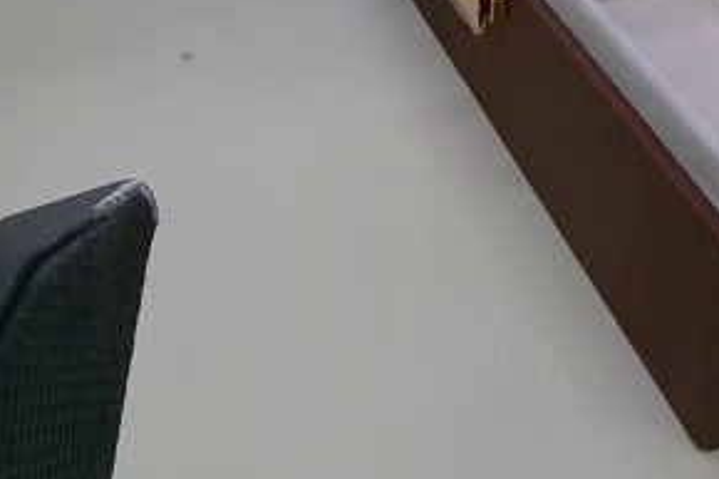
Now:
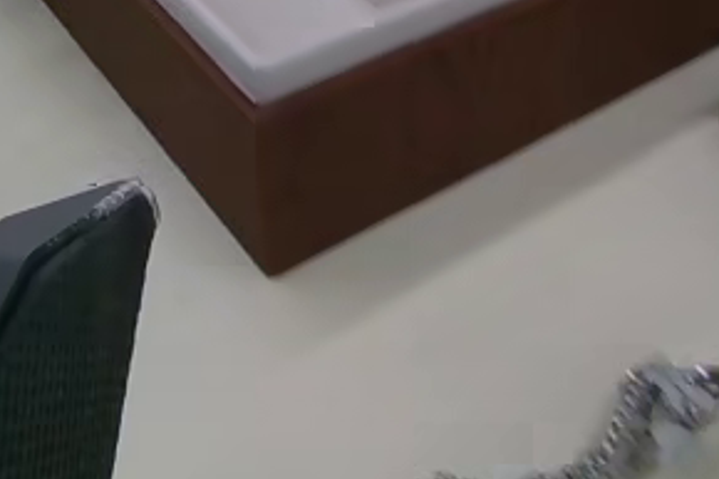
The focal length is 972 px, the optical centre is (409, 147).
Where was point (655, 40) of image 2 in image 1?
out of view
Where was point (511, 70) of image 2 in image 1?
out of view
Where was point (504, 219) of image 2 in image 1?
out of view
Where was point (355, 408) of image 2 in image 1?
out of view
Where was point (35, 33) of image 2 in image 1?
[429, 76]
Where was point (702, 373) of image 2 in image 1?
out of view
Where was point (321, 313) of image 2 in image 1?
out of view
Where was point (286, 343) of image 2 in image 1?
out of view
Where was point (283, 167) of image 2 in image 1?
out of view
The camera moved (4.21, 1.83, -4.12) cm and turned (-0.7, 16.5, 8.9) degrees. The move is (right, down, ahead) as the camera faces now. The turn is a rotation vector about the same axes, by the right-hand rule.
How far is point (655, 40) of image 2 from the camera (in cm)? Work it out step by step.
Match in image 1: out of view, so can't triangulate
Depth by eye ≈ 27.6 cm
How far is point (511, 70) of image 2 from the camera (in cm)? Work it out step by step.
Match in image 1: out of view, so can't triangulate
Depth by eye ≈ 24.2 cm
